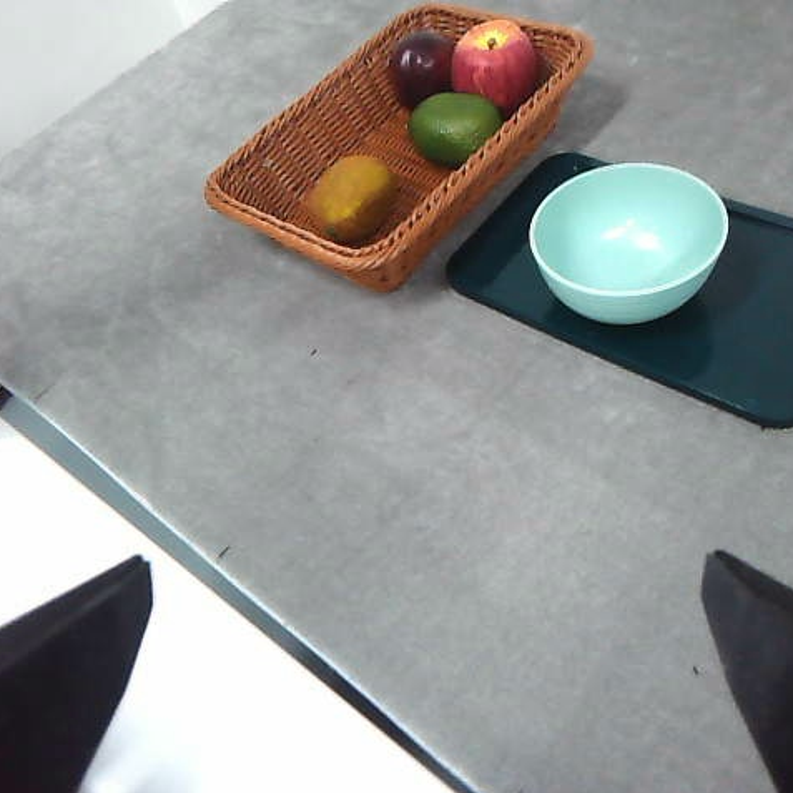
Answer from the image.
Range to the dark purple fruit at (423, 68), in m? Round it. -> approximately 0.61 meters
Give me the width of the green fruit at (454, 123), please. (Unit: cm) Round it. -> approximately 6 centimeters
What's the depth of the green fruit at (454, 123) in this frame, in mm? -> approximately 568 millimeters
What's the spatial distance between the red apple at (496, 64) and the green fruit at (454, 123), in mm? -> approximately 60 millimeters
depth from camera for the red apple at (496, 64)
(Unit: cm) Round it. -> approximately 58 centimeters
